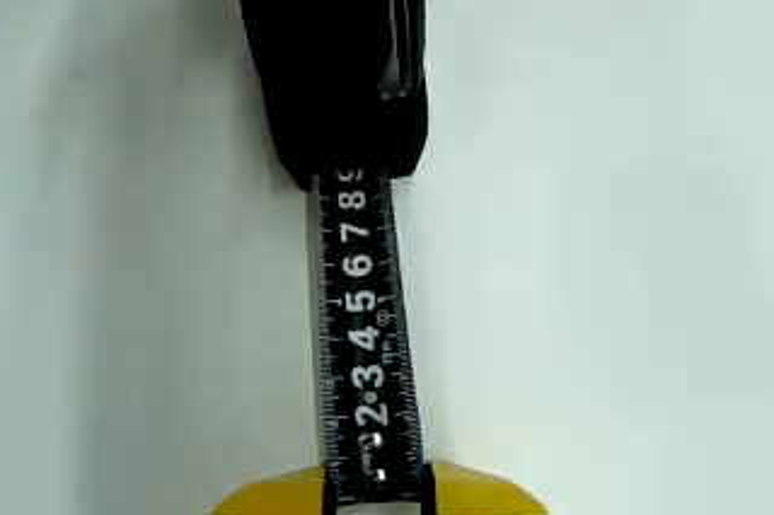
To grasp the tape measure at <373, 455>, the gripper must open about 2 centimetres.
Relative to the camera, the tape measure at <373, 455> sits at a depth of 12 centimetres.
